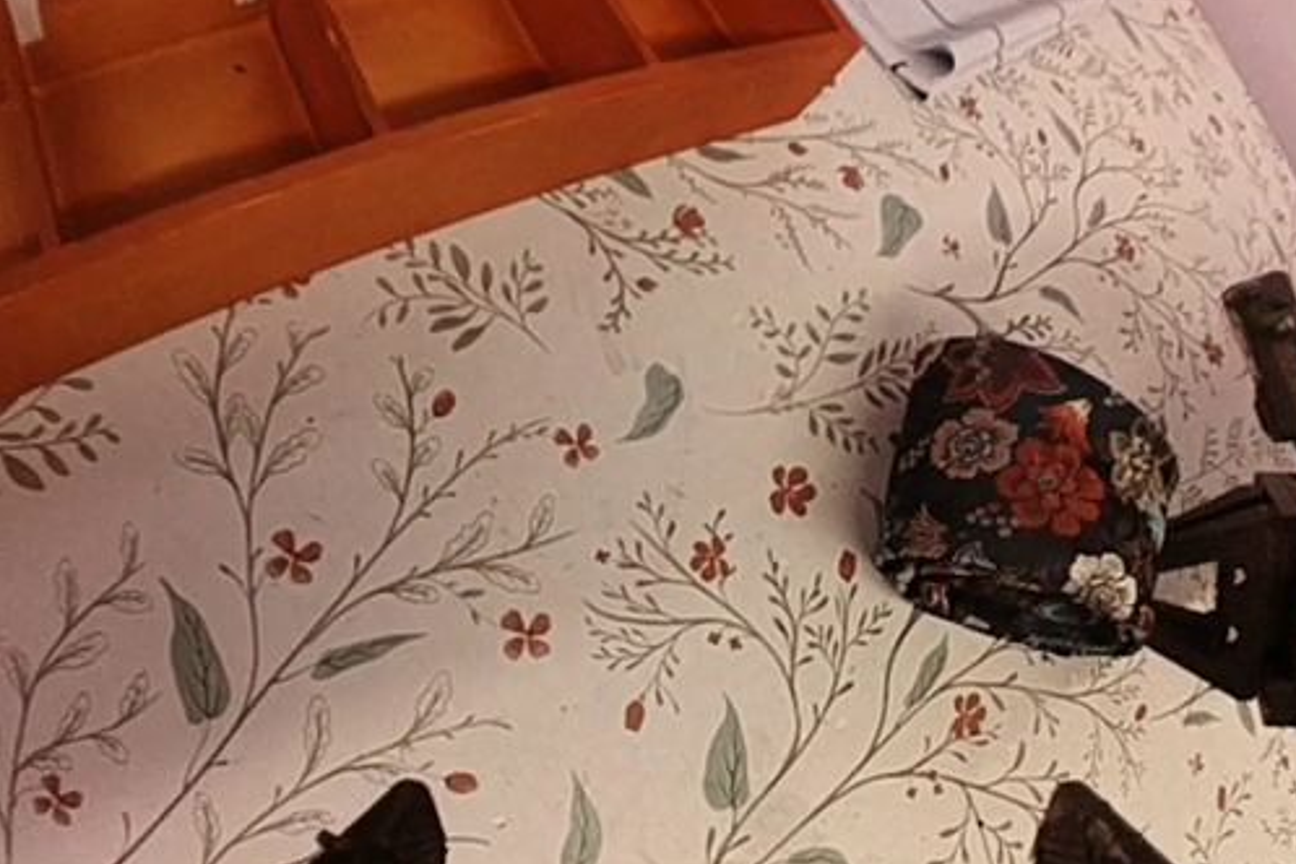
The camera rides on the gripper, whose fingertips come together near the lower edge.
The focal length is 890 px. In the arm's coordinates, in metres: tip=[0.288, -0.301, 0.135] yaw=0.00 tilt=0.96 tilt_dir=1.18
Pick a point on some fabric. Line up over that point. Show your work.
Fabric: pixel (1034, 480)
Spot straight below the gripper: (491, 779)
Offset right in the picture: about 0.131 m
Offset up in the picture: about 0.082 m
Picture right, in the arm's axes = (cos(yaw), sin(yaw)) = (cos(0.00), sin(0.00)) = (1.000, 0.000)
Picture up, in the arm's axes = (-sin(yaw), cos(yaw)) = (0.000, 1.000)
Move = offset right * picture right + offset up * picture up = 0.131 * (1.000, 0.000) + 0.082 * (0.000, 1.000) = (0.131, 0.082) m
Goal = tip + move = (0.288, -0.301) + (0.131, 0.082) = (0.419, -0.219) m
Distance to move = sqrt(0.131^2 + 0.082^2) = 0.155 m
Already lined up (within 0.02 m)? 0.155 >= 0.02, so no
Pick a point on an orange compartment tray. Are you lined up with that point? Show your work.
Orange compartment tray: pixel (378, 6)
Spot straight below the gripper: (491, 779)
Offset right in the picture: about -0.067 m
Offset up in the picture: about 0.227 m
Picture right, in the arm's axes = (cos(yaw), sin(yaw)) = (cos(0.00), sin(0.00)) = (1.000, 0.000)
Picture up, in the arm's axes = (-sin(yaw), cos(yaw)) = (0.000, 1.000)
Move = offset right * picture right + offset up * picture up = -0.067 * (1.000, 0.000) + 0.227 * (0.000, 1.000) = (-0.067, 0.227) m
Goal = tip + move = (0.288, -0.301) + (-0.067, 0.227) = (0.221, -0.074) m
Distance to move = sqrt((-0.067)^2 + 0.227^2) = 0.237 m
Lined up (within 0.02 m)? 0.237 >= 0.02, so no
